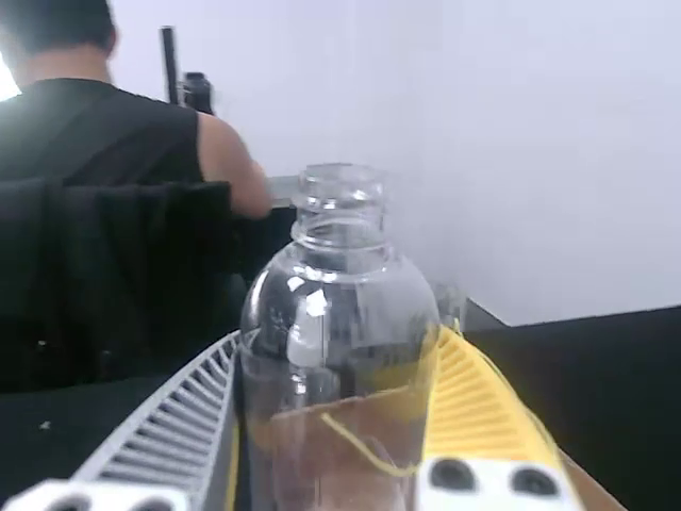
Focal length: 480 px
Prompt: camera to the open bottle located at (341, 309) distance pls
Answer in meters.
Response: 0.100 meters.

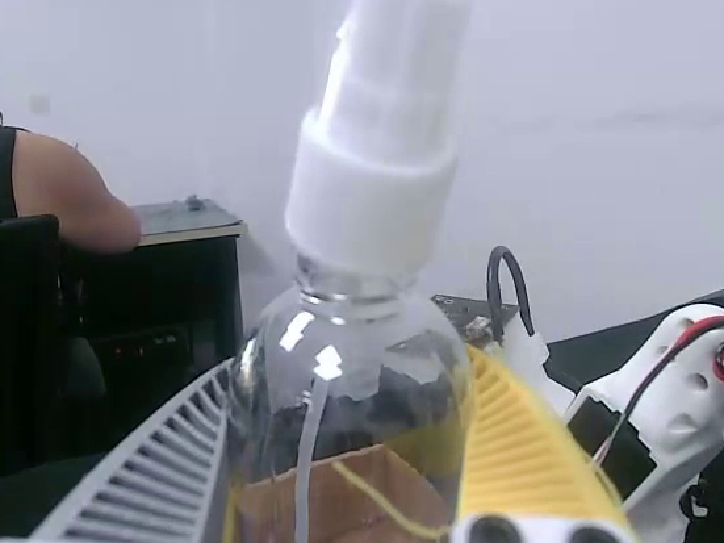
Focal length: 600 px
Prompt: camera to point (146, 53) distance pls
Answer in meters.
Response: 1.761 meters.

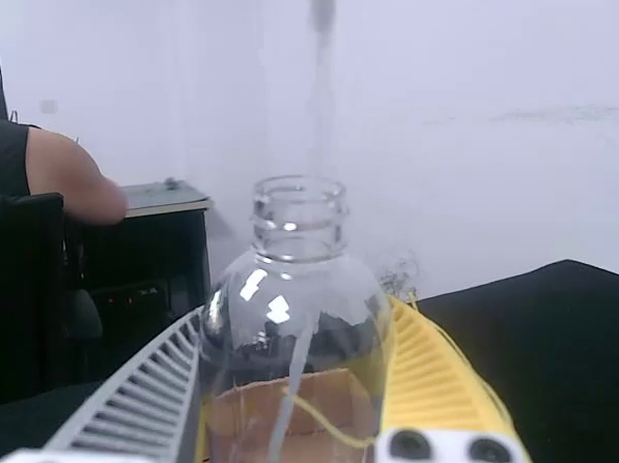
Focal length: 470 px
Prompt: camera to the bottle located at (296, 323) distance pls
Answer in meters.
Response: 0.102 meters.

